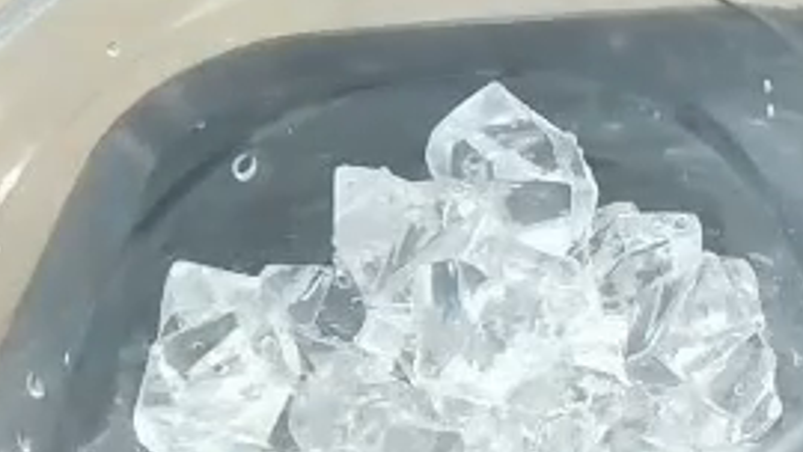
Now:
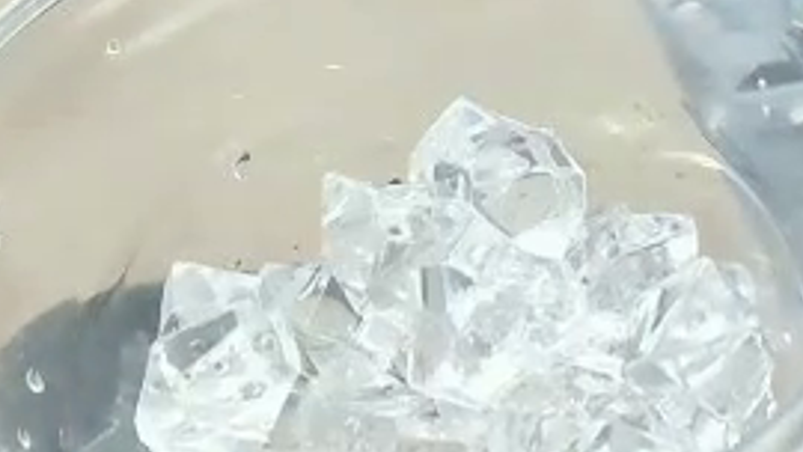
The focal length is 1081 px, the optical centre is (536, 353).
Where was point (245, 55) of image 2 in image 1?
out of view
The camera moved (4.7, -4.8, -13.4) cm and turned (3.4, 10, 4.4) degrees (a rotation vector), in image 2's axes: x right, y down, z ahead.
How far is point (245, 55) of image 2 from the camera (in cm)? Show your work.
In image 1: out of view, so can't triangulate
Depth ≈ 13.6 cm
